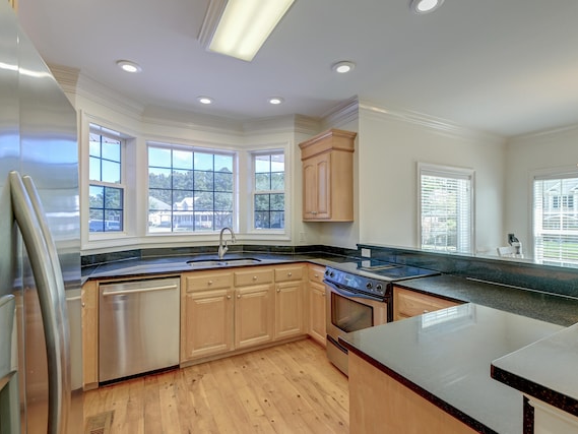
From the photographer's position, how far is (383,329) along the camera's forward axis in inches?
47.4

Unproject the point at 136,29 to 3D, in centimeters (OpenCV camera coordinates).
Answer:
(-106, -131, 197)

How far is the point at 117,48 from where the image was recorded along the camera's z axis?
2.18 metres

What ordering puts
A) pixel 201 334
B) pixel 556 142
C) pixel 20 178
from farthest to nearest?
pixel 556 142 > pixel 201 334 > pixel 20 178

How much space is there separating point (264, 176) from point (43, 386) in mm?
3324

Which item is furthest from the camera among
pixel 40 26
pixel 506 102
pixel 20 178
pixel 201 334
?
pixel 506 102

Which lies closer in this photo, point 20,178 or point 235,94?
point 20,178

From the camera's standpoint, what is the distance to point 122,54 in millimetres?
2265

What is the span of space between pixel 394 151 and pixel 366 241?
1168mm

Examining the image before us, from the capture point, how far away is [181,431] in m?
1.83

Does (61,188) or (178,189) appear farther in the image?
(178,189)

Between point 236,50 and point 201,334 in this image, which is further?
point 201,334

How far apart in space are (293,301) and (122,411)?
5.51ft

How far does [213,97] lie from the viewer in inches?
120

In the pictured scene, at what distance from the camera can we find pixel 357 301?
7.63 feet

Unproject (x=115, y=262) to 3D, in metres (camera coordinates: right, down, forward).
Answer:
(-1.76, 0.46, 2.86)

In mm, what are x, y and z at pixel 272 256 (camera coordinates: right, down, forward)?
(-195, 481, 3408)

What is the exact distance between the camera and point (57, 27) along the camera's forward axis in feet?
6.42

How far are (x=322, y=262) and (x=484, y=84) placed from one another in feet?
7.89

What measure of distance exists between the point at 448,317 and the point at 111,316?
7.90ft

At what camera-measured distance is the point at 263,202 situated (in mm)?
3836

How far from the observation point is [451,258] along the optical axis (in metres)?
2.33

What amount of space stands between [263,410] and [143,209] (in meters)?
2.40
